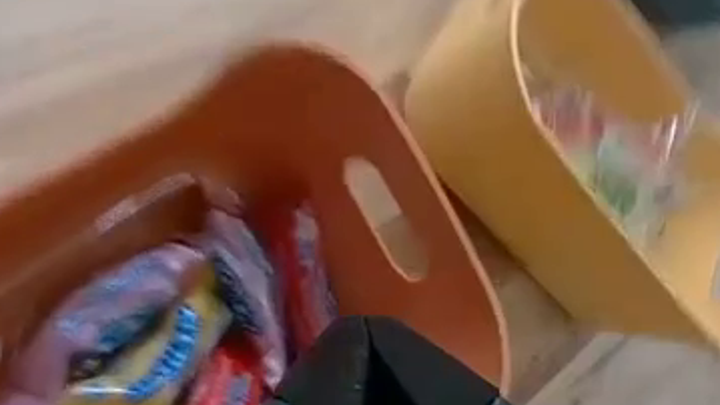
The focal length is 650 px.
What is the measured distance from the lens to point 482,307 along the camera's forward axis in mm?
155

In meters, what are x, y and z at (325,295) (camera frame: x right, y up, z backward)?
(-0.010, -0.026, -0.179)

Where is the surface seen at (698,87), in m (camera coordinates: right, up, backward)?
(0.183, 0.062, -0.369)

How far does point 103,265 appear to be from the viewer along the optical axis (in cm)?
15.9

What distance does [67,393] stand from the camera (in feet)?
0.468

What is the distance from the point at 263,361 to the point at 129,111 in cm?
7.9

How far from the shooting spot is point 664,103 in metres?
0.277

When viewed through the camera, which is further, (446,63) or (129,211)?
(446,63)

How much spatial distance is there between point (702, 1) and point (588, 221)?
175 millimetres

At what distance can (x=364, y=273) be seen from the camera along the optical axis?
0.175 metres

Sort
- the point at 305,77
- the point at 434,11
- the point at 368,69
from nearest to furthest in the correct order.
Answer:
the point at 305,77 < the point at 368,69 < the point at 434,11

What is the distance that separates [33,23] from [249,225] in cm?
7.8

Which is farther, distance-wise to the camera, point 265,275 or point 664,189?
point 664,189

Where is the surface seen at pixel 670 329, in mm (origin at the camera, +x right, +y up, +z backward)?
(106, -44, -229)

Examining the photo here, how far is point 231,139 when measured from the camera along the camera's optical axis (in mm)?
165

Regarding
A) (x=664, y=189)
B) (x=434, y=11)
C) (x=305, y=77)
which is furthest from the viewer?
(x=664, y=189)

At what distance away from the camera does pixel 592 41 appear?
10.65 inches

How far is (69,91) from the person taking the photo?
169mm

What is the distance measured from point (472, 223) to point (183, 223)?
11.4cm

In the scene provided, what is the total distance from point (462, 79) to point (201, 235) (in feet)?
0.292

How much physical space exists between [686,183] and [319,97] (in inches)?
8.08

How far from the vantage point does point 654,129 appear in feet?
0.929

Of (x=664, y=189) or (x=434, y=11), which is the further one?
(x=664, y=189)
